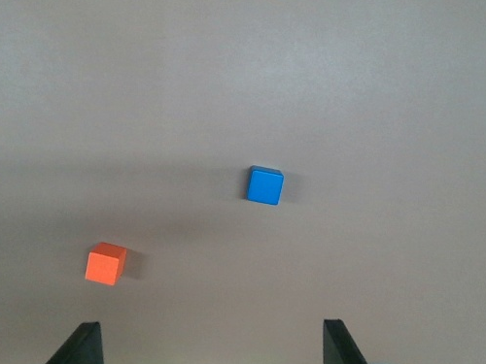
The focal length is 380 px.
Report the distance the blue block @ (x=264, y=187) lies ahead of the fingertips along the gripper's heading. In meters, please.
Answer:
0.430 meters along the approach axis.
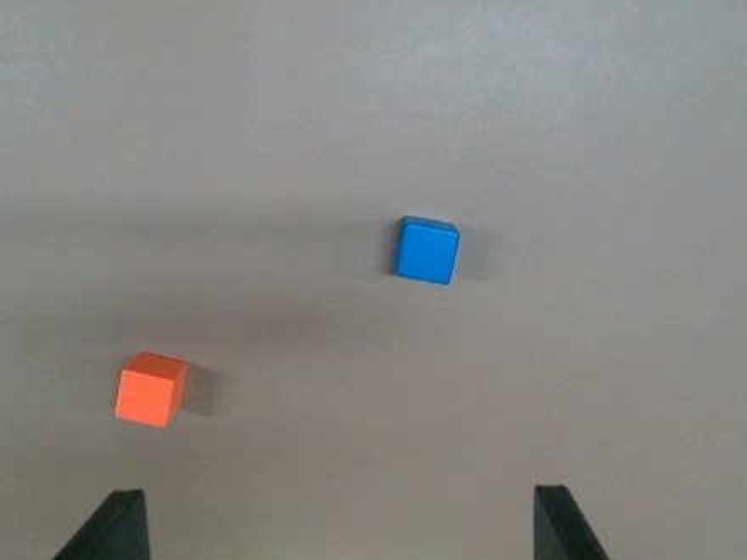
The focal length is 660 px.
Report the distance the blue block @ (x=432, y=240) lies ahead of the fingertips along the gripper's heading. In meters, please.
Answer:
0.428 meters along the approach axis.
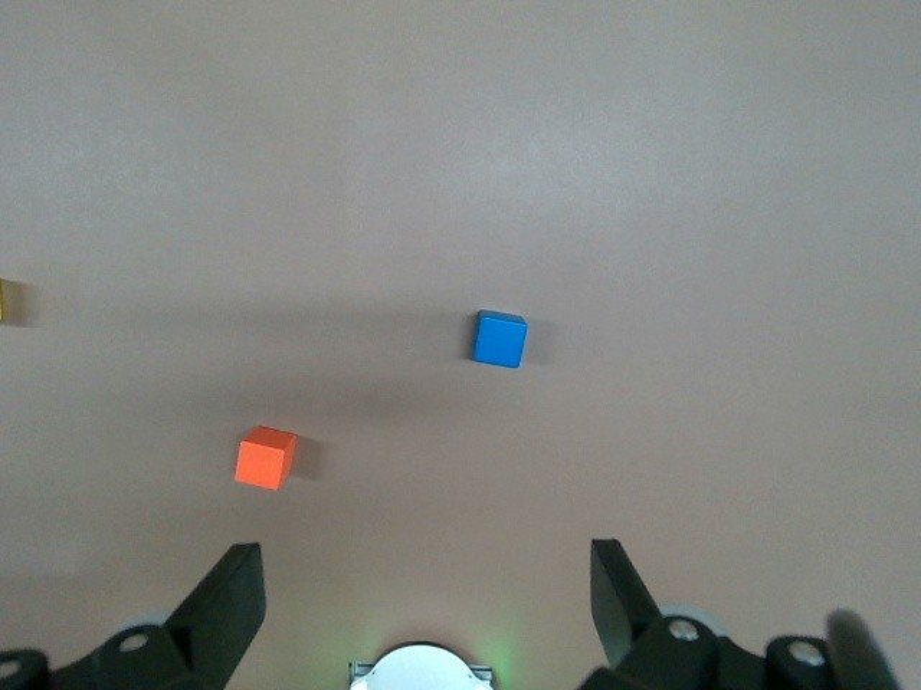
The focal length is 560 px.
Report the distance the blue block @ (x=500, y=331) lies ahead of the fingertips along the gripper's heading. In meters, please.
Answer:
0.427 meters along the approach axis.
